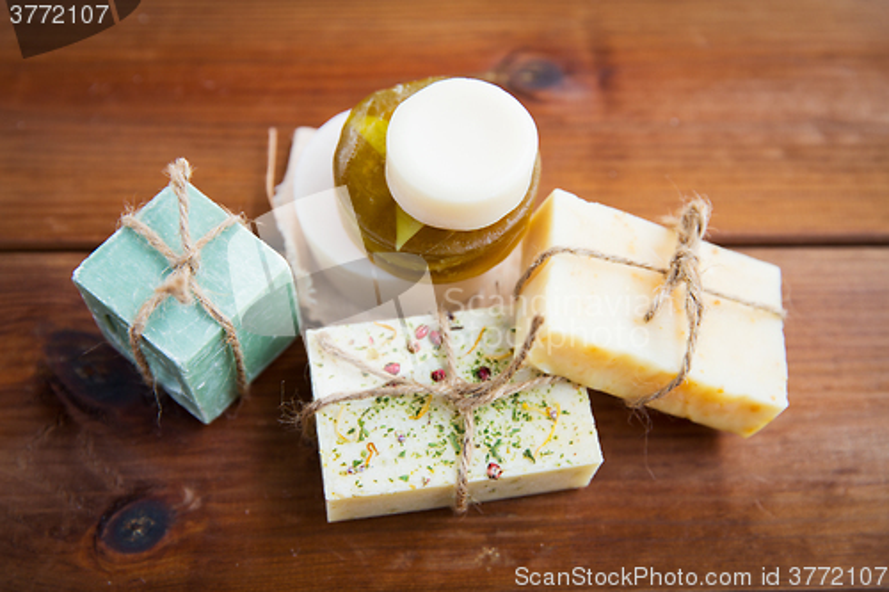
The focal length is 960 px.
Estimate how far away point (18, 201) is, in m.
0.321
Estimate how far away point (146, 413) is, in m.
0.296
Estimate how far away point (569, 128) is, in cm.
34.1
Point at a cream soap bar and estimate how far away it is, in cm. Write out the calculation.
Pixel: (431, 425)
Edges: (317, 415), (598, 440)
Size in pixels = sqrt((598 - 317)^2 + (440 - 415)^2) = 282 px
Real size ≈ 8.0 cm
Depth = focal length * real size / size in pixels = 960 * 8.0 / 282 = 27.2 cm
